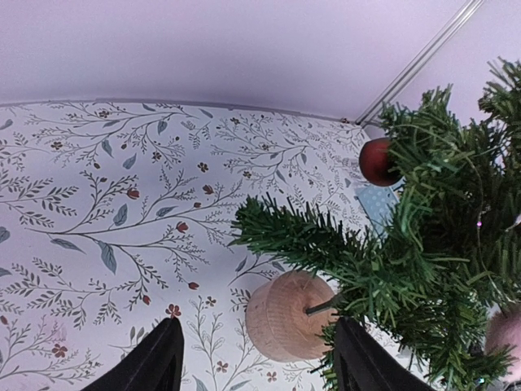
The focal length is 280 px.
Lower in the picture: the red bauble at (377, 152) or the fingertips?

the fingertips

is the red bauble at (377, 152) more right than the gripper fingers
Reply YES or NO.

YES

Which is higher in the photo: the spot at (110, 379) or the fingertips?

the fingertips

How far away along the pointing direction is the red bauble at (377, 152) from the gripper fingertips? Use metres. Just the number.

0.168

